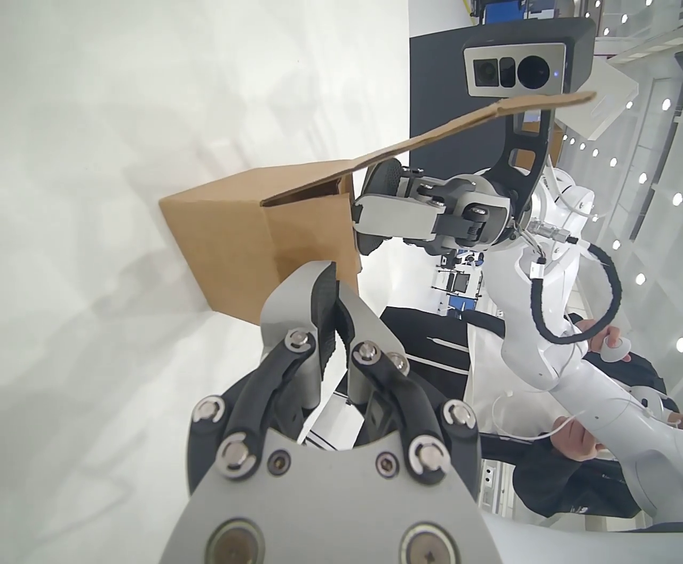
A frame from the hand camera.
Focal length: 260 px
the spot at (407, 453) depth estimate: 58 mm
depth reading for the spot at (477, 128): 854 mm
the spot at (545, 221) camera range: 217 mm
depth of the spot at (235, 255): 128 mm
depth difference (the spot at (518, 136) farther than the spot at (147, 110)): 61 mm
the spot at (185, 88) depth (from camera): 139 mm
